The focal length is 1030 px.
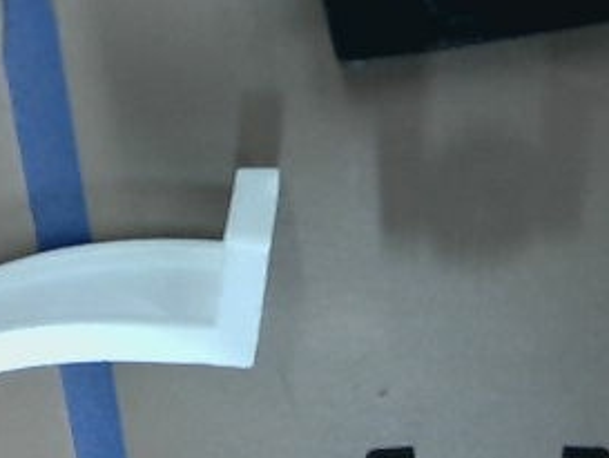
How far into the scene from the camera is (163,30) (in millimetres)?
180

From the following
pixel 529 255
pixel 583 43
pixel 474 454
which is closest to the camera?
pixel 583 43

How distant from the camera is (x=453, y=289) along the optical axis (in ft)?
0.66

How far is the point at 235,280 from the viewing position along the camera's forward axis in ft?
0.57

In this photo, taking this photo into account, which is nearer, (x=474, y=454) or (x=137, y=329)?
(x=137, y=329)

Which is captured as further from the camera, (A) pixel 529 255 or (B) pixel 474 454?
(B) pixel 474 454

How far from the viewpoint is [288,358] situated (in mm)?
210

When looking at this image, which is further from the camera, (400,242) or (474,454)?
(474,454)

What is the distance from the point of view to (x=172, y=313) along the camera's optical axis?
182mm

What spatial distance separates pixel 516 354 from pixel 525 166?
0.04 meters

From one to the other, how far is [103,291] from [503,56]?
8.2cm

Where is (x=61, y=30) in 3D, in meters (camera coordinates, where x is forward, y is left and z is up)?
(0.181, 0.042, 0.034)

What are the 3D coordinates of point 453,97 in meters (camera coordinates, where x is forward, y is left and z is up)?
(0.182, -0.027, 0.023)

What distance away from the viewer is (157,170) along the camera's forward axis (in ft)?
0.63

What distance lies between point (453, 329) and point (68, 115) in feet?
0.28

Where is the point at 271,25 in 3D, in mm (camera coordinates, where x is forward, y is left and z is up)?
(178, 6, 35)

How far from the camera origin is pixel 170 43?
0.18 m

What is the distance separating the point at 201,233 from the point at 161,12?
43mm

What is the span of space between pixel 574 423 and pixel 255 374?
66 mm

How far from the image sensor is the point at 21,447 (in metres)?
0.22

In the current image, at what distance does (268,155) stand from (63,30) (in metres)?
0.04

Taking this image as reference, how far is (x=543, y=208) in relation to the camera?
0.628 ft

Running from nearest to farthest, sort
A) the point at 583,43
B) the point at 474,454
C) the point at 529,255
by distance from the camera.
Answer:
the point at 583,43, the point at 529,255, the point at 474,454
